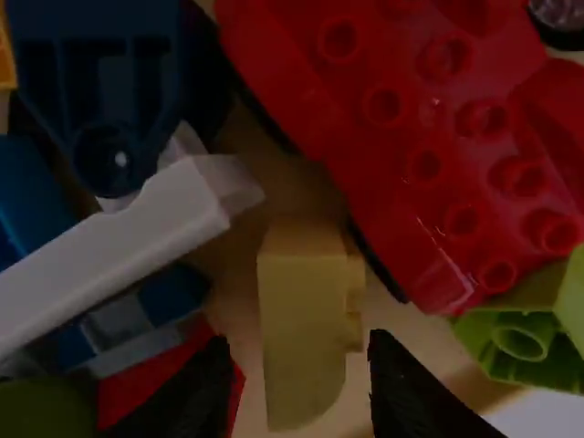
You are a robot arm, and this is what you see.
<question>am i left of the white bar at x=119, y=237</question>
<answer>no</answer>
